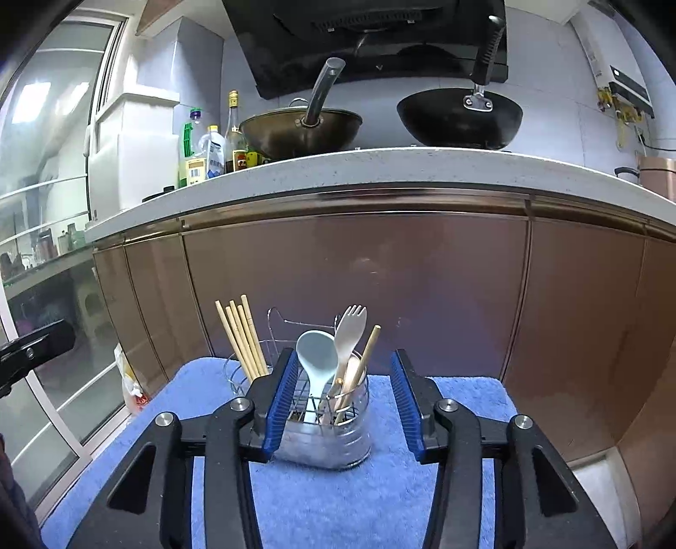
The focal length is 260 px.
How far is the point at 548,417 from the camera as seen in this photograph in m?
0.364

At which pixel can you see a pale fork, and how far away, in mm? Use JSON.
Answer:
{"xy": [351, 330], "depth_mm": 213}

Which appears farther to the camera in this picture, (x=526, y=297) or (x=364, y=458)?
(x=526, y=297)

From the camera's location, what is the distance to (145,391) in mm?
705

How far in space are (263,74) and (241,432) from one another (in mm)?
1012

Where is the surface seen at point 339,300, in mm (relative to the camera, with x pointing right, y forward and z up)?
(-6, 374, -19)

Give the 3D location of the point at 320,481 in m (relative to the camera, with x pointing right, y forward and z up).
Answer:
(-0.026, 0.231, -0.216)

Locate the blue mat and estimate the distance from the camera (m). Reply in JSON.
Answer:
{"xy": [338, 507], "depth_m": 0.198}

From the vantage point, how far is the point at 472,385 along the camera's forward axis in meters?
0.347

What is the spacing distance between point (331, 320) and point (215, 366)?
260 millimetres

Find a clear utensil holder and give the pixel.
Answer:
[325, 439]

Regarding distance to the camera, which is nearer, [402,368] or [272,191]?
[402,368]

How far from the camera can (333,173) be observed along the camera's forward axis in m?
0.302

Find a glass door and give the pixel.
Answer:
(51, 380)

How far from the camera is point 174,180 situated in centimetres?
58.1

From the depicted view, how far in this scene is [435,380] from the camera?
1.215ft

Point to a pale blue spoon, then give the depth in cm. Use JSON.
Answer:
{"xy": [317, 355], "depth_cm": 24.4}

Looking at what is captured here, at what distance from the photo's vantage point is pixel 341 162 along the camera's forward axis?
294mm

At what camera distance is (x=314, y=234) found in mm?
346

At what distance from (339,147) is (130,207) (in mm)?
544

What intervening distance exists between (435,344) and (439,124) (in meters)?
0.437

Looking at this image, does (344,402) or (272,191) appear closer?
(344,402)
